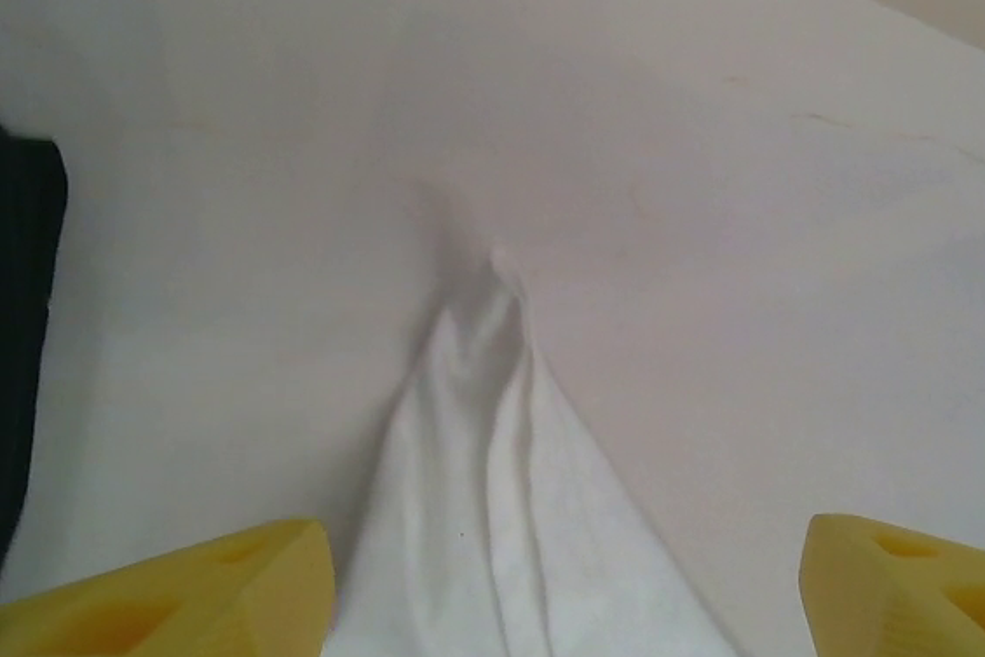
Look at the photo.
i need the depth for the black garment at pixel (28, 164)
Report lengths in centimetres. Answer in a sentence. I'd say 13.5 cm.
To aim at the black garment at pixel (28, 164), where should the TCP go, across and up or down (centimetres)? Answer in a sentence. It needs 10.7 cm left and 3.7 cm up.
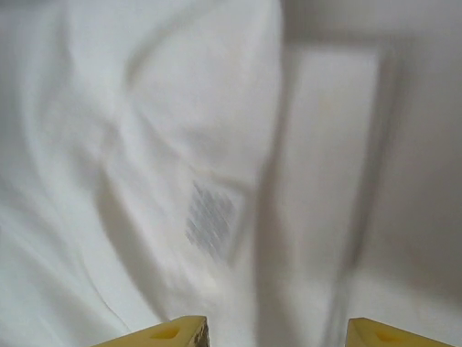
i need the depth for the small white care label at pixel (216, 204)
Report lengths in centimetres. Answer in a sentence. I'd say 16.2 cm.
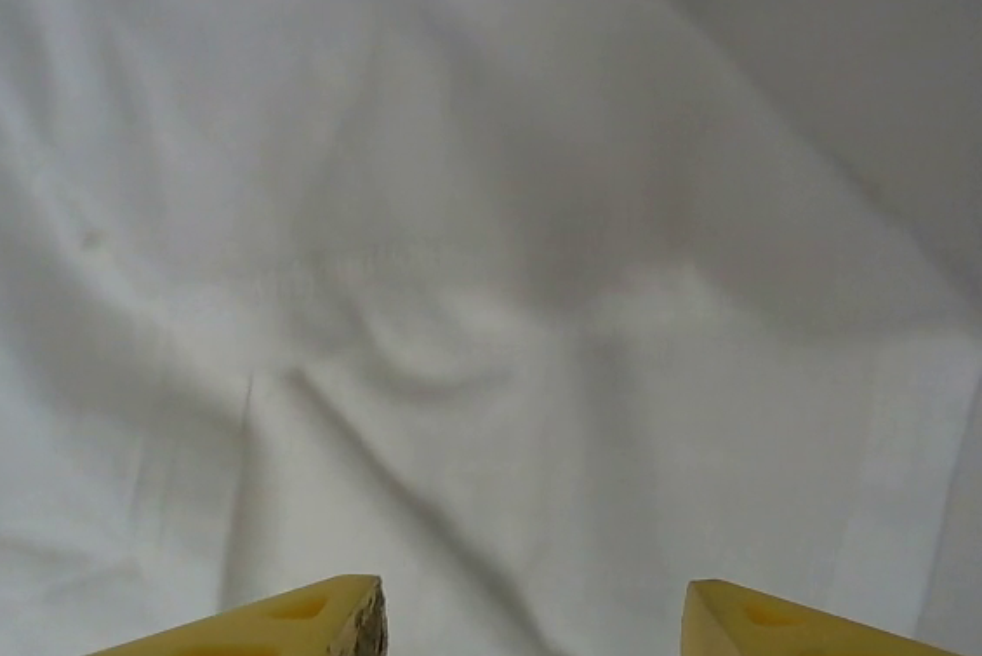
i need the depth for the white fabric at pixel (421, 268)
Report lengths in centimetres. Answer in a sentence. I'd say 14.7 cm.
